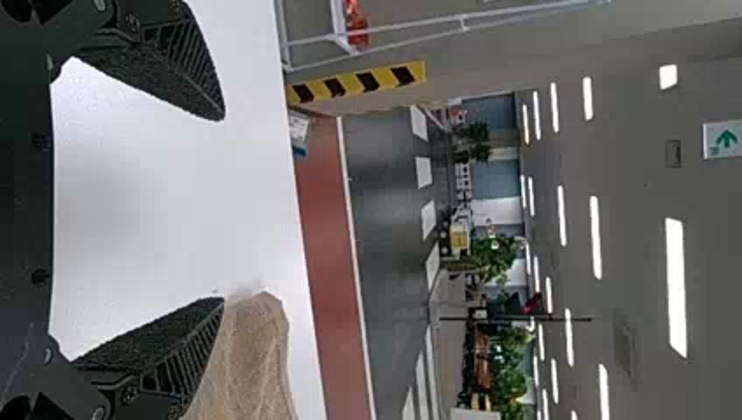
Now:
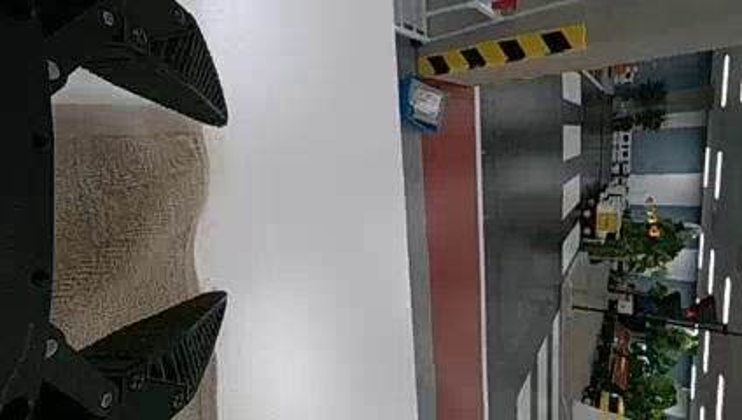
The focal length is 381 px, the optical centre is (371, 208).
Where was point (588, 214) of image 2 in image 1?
[444, 235]
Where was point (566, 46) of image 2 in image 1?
[411, 79]
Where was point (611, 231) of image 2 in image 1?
[463, 248]
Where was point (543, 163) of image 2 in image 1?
[402, 189]
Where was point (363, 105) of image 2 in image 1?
[252, 69]
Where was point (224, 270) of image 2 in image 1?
[132, 185]
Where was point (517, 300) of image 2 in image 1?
[392, 317]
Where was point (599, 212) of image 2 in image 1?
[452, 232]
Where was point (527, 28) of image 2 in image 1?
[379, 63]
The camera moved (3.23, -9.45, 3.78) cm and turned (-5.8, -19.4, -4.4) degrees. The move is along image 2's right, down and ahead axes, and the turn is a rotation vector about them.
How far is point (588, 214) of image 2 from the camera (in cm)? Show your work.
In image 1: (444, 235)
Lens distortion: small
Without the rotation = (444, 235) rotated by (5.8, 19.4, 4.4) degrees = (591, 209)
Parallax in y = 209 - 214 = -5 px, too small to triangulate
Depth by eye: about 796.6 cm
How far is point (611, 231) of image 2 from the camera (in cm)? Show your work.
In image 1: (463, 248)
Lens distortion: small
Without the rotation = (463, 248) rotated by (5.8, 19.4, 4.4) degrees = (614, 226)
Parallax in y = 226 - 231 = -5 px, too small to triangulate
Depth by eye: about 756.9 cm
